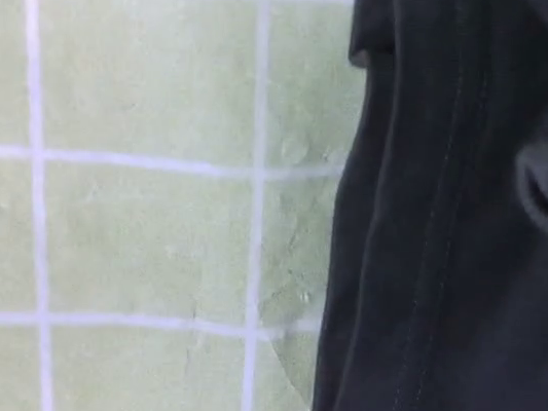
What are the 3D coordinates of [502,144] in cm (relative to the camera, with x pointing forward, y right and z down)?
(20.1, 5.0, -1.4)

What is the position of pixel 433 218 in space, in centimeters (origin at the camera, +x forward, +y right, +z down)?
(20.6, 3.6, 0.3)

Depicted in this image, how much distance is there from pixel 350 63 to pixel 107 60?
5.2 cm

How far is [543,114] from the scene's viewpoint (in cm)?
19.8

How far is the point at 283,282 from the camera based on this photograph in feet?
0.748

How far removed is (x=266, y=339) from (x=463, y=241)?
0.187ft

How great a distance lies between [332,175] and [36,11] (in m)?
0.072

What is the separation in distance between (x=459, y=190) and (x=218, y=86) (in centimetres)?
5.8

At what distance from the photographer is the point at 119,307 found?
230 millimetres

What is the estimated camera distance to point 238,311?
0.756 feet

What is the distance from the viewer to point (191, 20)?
0.676 feet

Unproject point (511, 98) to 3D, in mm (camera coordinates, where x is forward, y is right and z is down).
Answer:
(199, 52, -24)

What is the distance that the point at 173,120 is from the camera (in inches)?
8.41

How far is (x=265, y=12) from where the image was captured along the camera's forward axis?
8.09 inches

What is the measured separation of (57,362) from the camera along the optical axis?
0.769 feet

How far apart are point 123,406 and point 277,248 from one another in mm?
56

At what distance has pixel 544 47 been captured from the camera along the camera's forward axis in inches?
7.67

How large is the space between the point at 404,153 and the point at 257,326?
0.195 feet
